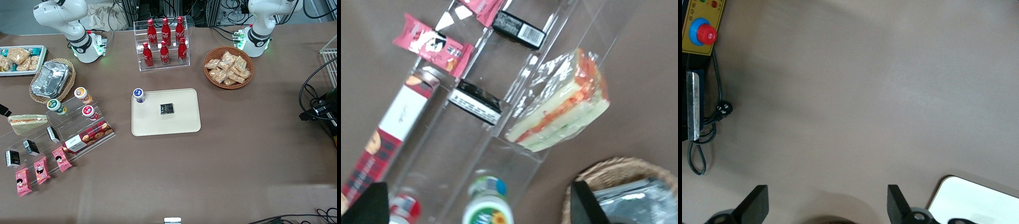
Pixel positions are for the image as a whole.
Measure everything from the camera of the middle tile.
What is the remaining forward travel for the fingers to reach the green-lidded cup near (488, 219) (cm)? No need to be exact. 17cm
